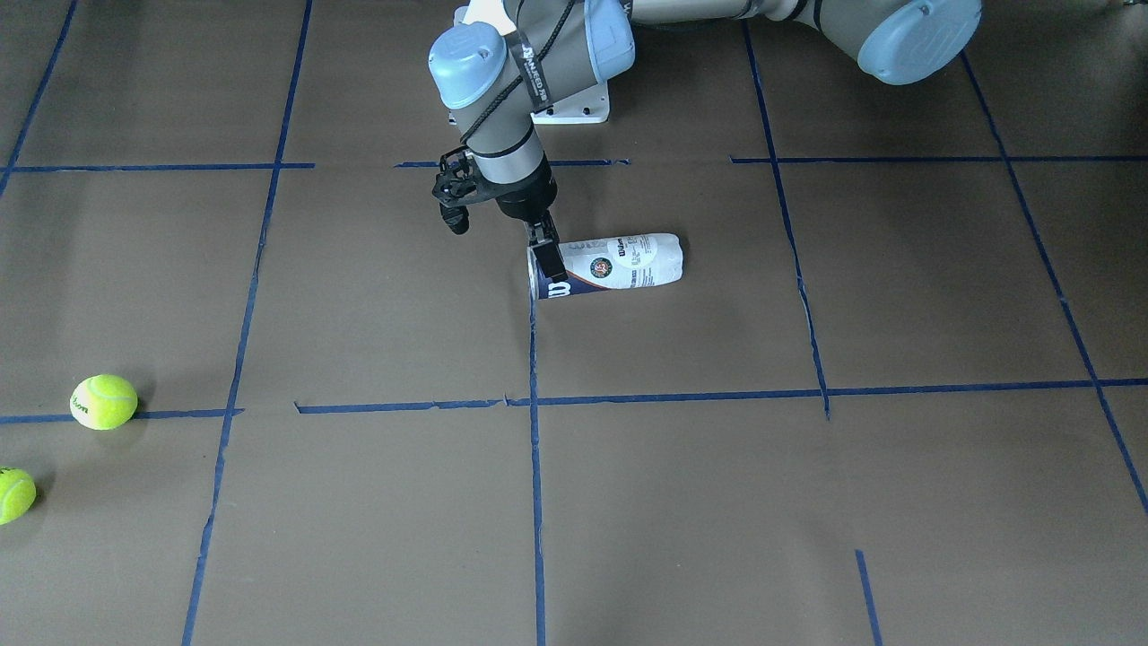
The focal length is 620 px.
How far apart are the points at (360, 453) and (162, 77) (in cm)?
73.9
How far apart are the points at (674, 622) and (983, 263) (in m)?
0.722
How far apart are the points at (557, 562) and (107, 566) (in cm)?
53.1
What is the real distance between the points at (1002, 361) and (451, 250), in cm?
81.4
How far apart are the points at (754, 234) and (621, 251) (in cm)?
24.5
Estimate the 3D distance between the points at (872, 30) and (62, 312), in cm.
108.9
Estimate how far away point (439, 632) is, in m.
0.719
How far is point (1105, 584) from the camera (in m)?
0.771
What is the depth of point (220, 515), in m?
0.755
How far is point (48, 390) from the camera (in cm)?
81.0
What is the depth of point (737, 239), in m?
0.957
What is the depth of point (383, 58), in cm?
107.2
